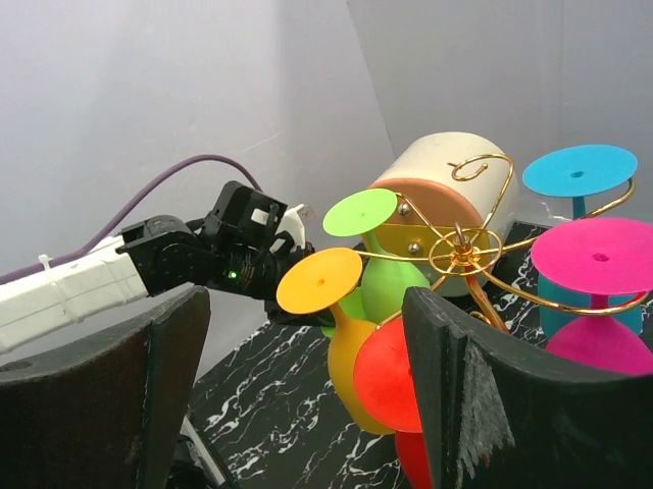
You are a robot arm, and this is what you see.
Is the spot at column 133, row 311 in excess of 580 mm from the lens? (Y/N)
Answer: Y
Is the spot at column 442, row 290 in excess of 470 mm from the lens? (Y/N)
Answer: Y
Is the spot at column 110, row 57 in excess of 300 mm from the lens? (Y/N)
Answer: Y
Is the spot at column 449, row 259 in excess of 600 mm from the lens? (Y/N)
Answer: N
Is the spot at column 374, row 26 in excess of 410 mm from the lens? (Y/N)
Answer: Y
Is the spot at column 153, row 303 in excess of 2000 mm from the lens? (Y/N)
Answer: N
